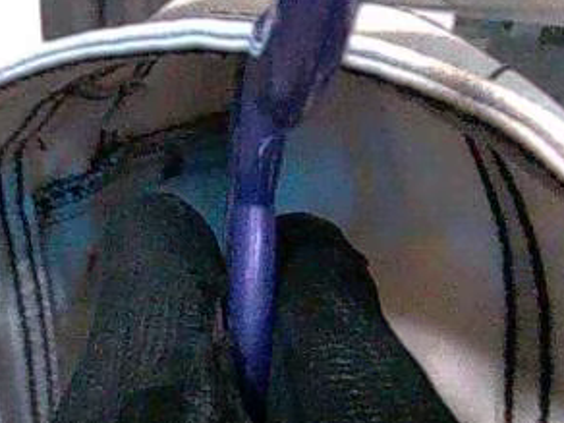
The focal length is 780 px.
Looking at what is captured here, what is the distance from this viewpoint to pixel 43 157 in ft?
0.399

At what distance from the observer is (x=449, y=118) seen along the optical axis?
0.078 m

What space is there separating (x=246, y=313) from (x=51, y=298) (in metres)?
0.072

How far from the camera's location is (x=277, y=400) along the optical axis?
0.067 metres

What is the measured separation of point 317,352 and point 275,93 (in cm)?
2.3

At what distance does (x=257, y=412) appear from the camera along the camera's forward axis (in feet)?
0.226

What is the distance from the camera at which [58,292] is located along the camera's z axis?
0.441ft

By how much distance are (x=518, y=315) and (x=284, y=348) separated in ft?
0.194

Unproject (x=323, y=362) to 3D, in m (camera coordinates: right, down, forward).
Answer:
(0.003, 0.013, 0.067)

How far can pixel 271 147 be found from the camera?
0.249 ft

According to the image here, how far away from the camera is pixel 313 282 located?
0.076 metres

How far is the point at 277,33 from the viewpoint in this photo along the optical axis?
0.230 feet

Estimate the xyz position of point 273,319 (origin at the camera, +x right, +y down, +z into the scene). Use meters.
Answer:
(-0.001, 0.010, 0.073)

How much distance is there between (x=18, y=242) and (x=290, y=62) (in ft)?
0.245

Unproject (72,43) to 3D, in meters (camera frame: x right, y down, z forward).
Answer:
(-0.026, -0.021, 0.095)

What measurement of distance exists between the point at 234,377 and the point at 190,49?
1.33 inches

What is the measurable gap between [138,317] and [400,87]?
0.109 ft

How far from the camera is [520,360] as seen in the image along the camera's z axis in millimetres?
121
